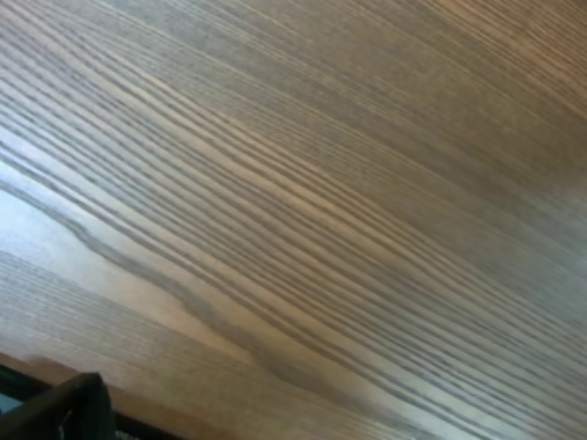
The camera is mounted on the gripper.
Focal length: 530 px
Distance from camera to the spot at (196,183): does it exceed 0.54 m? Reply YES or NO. NO.
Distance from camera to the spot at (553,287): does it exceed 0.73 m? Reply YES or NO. NO.
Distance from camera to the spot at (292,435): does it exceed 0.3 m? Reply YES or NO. YES.
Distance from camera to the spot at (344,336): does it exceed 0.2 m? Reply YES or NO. YES.
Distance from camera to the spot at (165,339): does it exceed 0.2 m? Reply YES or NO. YES.
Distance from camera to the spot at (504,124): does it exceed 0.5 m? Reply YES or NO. NO.
